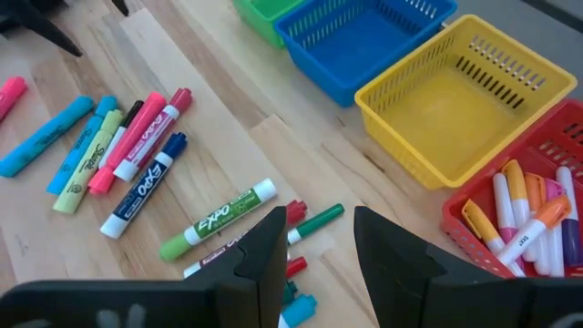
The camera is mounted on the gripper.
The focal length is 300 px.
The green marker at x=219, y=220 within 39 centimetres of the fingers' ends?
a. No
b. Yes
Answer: b
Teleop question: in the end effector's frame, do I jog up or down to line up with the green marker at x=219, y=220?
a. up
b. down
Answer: b
